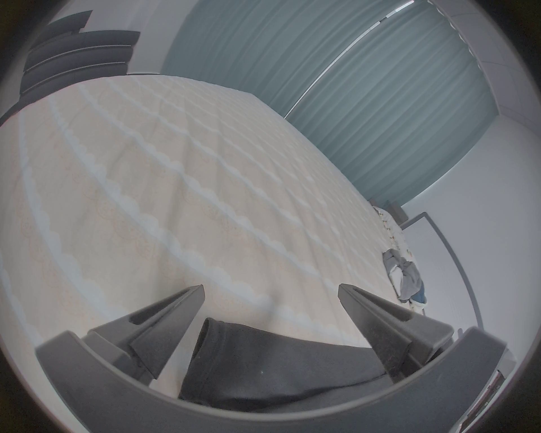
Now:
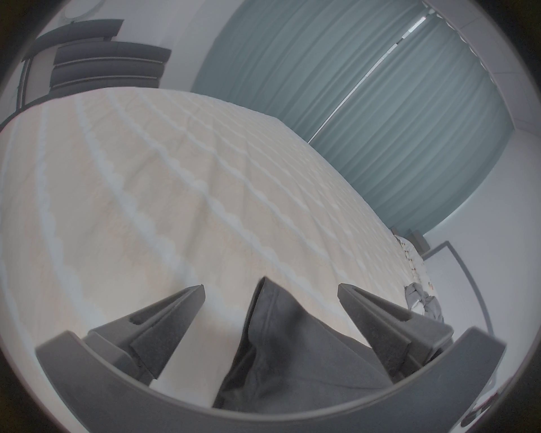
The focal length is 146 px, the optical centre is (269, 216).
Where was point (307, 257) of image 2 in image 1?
[280, 224]
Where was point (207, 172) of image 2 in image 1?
[181, 153]
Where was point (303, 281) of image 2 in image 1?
[277, 245]
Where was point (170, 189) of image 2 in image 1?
[148, 172]
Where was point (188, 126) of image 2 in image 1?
[160, 110]
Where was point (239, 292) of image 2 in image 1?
[218, 255]
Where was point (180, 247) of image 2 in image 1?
[163, 221]
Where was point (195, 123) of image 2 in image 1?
[166, 107]
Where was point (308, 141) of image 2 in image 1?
[284, 116]
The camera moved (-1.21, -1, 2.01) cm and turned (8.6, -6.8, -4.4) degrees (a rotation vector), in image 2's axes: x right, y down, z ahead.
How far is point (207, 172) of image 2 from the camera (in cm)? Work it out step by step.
Same point in image 1: (181, 153)
Lens distortion: too large to triangulate
Depth by eye ≈ 18.7 cm
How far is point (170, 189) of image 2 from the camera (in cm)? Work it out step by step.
Same point in image 1: (148, 172)
Lens distortion: too large to triangulate
Depth by eye ≈ 13.8 cm
